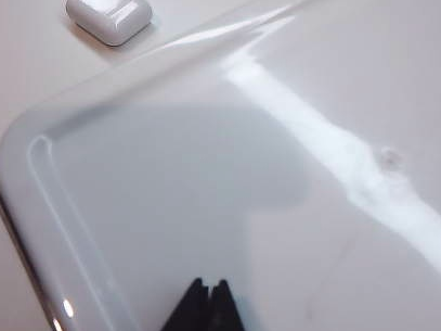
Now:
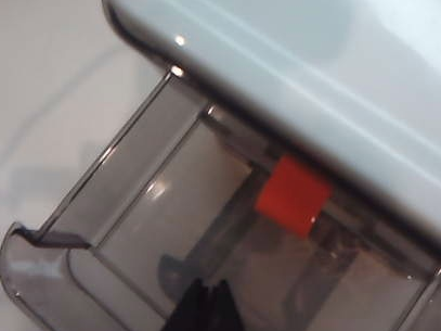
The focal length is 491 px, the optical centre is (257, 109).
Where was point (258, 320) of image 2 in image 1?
out of view
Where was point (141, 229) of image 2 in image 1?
out of view
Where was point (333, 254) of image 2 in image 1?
out of view
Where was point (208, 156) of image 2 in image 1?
out of view
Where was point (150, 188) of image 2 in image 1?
out of view
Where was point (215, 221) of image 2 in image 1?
out of view
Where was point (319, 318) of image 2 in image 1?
out of view
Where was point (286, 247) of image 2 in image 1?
out of view
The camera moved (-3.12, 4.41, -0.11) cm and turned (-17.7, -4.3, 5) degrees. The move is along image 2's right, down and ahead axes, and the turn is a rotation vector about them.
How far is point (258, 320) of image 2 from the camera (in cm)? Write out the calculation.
Same point in image 1: out of view, so can't triangulate
Depth by eye ≈ 24.3 cm
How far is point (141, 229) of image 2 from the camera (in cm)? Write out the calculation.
Same point in image 1: out of view, so can't triangulate
Depth by eye ≈ 26.1 cm
